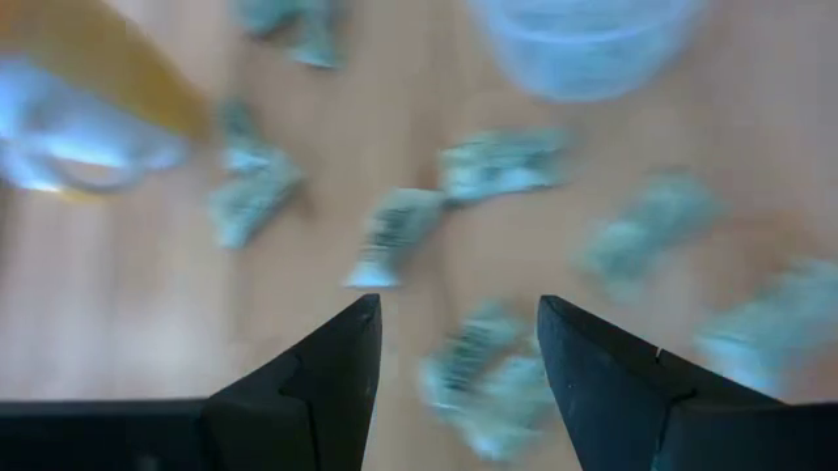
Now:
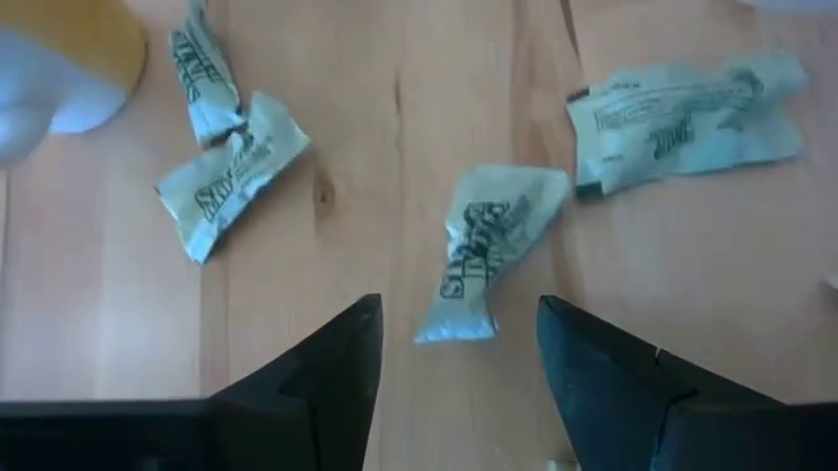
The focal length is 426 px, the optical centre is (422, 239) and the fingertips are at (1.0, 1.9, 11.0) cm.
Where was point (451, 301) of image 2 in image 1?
[368, 263]
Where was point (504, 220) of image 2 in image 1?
[406, 219]
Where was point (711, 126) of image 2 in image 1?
[518, 166]
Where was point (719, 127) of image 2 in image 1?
[522, 167]
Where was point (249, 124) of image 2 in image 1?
[270, 165]
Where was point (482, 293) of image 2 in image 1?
[387, 259]
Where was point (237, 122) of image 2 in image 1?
[263, 163]
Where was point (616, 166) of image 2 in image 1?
[466, 188]
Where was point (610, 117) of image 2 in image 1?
[466, 161]
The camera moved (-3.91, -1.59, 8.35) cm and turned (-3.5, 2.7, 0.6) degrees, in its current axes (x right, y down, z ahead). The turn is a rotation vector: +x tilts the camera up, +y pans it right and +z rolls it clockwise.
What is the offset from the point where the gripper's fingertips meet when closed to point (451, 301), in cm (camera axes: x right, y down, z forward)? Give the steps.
In image 1: (368, 263)
Lens distortion: small
Without the rotation = (368, 263) rotated by (3.5, -2.7, -0.6) degrees = (348, 238)
Disparity in x = 348 − 451 = -103 px
Pixels from centre = 348 − 422 = -74 px
Depth = (focal length × move right − pixels from centre × move ahead) ÷ disparity = (426 × (-3.91) − (-74) × 8.35) ÷ (-103) = (-1665.66 − (-617.9)) ÷ (-103) = -1047.76 ÷ (-103) = 10.2 cm
Right of the camera = (x − centre x) × depth ÷ focal length = (451 − 422) × 10.2 ÷ 426 = 0.7 cm
Down from the camera = (y − centre y) × depth ÷ focal length = (301 − 239) × 10.2 ÷ 426 = 1.5 cm
From the fingertips = (right, down, depth) − fingertips = (0.7, 1.5, 10.2) − (1.0, 1.9, 11.0) = (-0.3, -0.4, -0.8) cm
Between the fingers? yes
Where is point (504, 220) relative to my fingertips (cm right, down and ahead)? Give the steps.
In image 1: (406, 219)
Lens distortion: small
Without the rotation = (406, 219) rotated by (3.5, -2.7, -0.6) degrees = (385, 193)
Disparity in x = 385 − 504 = -119 px
Pixels from centre = 385 − 422 = -37 px
Depth = (focal length × move right − pixels from centre × move ahead) ÷ disparity = (426 × (-3.91) − (-37) × 8.35) ÷ (-119) = (-1665.66 − (-308.95)) ÷ (-119) = -1356.71 ÷ (-119) = 11.4 cm
Right of the camera = (x − centre x) × depth ÷ focal length = (504 − 422) × 11.4 ÷ 426 = 2.2 cm
Down from the camera = (y − centre y) × depth ÷ focal length = (220 − 239) × 11.4 ÷ 426 = -0.5 cm
From the fingertips = (right, down, depth) − fingertips = (2.2, -0.5, 11.4) − (1.0, 1.9, 11.0) = (1.2, -2.4, 0.4) cm
Between the fingers? no
